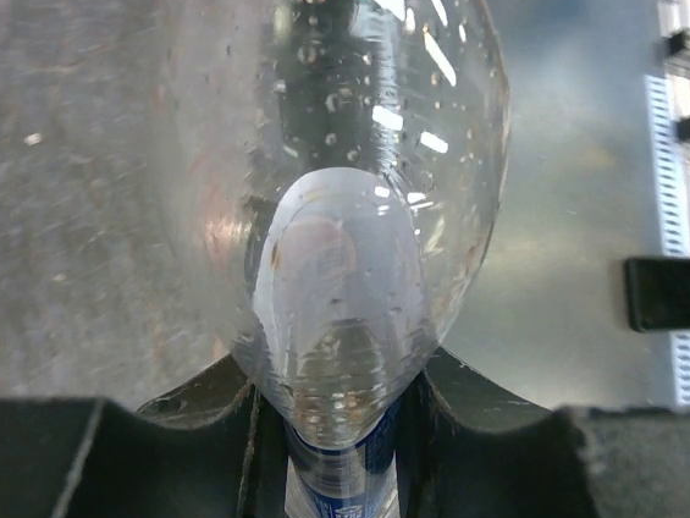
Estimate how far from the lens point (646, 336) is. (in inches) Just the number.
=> 20.0
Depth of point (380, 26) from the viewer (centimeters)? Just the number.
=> 6.9
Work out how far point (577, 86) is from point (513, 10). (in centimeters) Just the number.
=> 10.9
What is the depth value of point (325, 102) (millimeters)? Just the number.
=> 70
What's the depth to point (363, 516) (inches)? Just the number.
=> 4.7
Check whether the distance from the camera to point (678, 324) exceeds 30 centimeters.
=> Yes.
